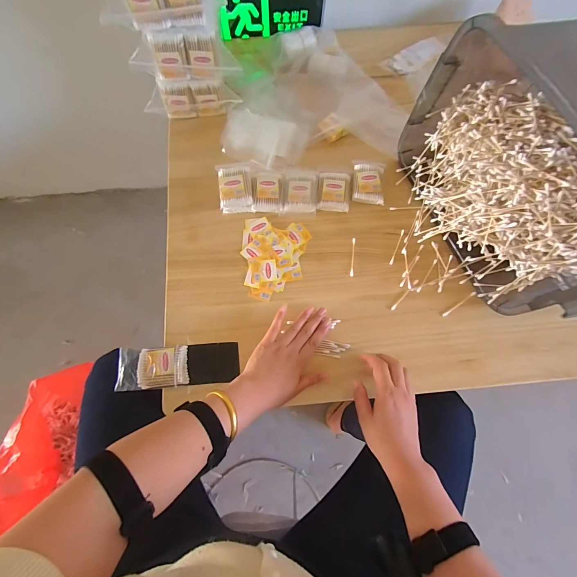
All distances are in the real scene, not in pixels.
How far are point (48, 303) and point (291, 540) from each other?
1012 mm

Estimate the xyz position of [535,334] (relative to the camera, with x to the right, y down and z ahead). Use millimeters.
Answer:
(391, 73, 503)

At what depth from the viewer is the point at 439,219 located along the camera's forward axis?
1.744 ft

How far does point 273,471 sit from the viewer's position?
900mm

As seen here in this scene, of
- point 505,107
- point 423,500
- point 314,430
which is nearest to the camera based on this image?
point 423,500

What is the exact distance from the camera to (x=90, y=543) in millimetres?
223

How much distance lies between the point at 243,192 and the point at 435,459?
53.2 cm

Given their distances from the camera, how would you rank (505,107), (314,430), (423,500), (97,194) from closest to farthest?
(423,500) → (505,107) → (314,430) → (97,194)

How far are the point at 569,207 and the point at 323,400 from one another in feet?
1.410

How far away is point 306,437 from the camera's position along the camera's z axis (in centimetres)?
93.1

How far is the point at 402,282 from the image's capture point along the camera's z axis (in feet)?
1.739

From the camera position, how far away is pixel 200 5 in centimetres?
49.4

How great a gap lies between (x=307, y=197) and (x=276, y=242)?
0.325 feet

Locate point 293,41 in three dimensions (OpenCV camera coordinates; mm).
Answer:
(10, -489, 630)

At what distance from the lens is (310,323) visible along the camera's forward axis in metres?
0.507

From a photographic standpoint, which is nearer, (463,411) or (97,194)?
(463,411)

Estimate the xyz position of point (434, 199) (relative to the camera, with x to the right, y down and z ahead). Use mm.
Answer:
(248, -151, 540)

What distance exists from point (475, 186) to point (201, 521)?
0.647 m

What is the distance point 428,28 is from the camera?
65.3 cm

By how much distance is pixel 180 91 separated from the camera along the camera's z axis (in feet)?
1.918

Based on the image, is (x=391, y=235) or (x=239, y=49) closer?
(x=391, y=235)

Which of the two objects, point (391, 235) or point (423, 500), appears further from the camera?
point (391, 235)

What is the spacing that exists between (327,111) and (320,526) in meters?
0.707
